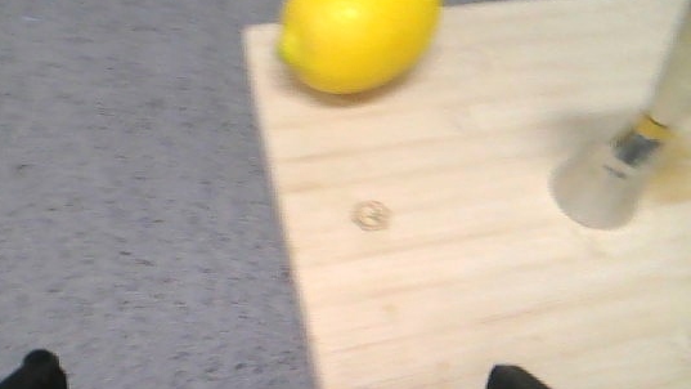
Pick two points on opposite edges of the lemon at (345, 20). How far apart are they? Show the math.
Physical size ≈ 7.5 cm
Edges: (281, 20), (436, 20)
Apparent size = 436 - 281 = 155 px
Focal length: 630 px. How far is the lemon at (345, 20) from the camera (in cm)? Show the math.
Depth = focal length × physical size / apparent size = 630 × 7.5 / 155 = 30.5 cm
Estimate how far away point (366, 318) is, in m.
0.262
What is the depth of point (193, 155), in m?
0.324
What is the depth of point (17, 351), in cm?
26.4
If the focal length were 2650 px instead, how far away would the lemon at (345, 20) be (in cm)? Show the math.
Depth = focal length × physical size / apparent size = 2650 × 7.5 / 155 = 128.2 cm
